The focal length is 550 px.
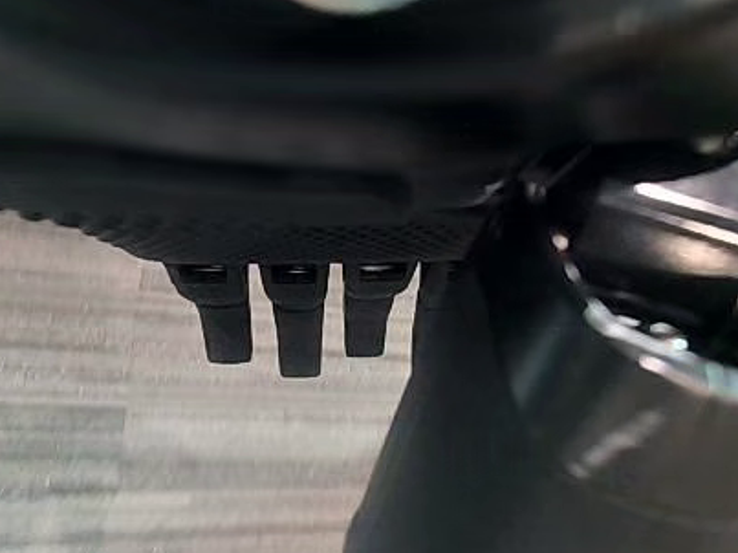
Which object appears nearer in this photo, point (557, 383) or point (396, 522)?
point (557, 383)

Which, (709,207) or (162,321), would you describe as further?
(162,321)

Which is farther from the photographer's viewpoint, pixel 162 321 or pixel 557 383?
pixel 162 321

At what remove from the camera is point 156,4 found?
0.162 feet

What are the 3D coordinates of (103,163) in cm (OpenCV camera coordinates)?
(-3.0, -1.3, 6.2)

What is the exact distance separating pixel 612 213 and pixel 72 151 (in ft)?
0.200

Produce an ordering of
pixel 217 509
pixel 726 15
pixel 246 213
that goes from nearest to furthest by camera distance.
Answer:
pixel 726 15 < pixel 246 213 < pixel 217 509

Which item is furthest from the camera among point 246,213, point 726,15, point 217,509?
point 217,509

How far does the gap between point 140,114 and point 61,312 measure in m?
0.564

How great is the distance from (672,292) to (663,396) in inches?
0.62

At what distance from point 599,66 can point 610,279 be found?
27 mm

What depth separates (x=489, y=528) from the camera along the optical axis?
0.237 feet

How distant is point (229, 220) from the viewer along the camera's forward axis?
0.256 feet

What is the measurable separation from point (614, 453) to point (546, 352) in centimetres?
1.3

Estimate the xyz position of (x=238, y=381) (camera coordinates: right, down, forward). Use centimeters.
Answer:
(-13.9, 11.3, 57.9)

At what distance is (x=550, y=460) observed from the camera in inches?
2.60

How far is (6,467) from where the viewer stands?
49.5 cm

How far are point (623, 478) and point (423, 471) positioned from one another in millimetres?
28

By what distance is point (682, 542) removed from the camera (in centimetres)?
6.5

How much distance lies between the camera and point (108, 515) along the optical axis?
0.510m

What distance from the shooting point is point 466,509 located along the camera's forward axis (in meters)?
0.075

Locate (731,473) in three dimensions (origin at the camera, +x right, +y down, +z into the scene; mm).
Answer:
(40, 22, 62)

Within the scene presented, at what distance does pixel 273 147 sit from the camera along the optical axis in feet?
0.197
